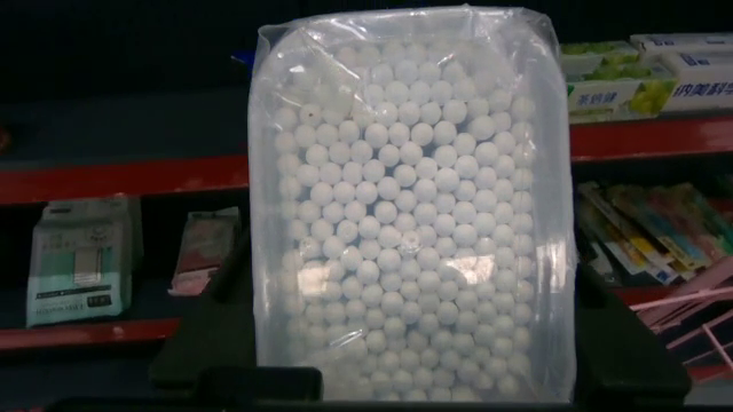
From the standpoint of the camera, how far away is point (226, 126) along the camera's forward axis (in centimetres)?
47.4

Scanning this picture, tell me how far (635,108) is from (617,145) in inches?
1.74

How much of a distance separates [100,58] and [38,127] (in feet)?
0.394

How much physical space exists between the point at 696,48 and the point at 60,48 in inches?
30.77

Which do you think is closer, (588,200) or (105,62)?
(105,62)

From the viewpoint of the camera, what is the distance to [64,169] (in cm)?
45.1

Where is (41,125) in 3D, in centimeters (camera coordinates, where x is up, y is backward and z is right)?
(10.8, -50.5, -41.9)

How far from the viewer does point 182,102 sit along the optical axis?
520 mm

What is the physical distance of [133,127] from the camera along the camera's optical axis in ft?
1.602

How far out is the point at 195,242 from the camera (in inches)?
32.78

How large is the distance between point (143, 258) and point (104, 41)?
20.11 inches

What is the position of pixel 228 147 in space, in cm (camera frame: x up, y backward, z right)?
(7.0, -44.5, -15.4)

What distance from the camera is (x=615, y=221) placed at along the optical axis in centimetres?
79.1

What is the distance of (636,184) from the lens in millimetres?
863

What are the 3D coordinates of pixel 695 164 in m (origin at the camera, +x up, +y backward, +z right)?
(0.098, -0.857, 0.762)

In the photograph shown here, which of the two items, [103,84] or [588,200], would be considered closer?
[103,84]

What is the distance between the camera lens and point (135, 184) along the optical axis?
46.1 cm

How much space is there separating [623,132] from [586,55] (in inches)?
3.87

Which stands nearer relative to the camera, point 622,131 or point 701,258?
point 622,131

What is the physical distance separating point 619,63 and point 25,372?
3.953 ft

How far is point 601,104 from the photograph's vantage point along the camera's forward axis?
0.416m
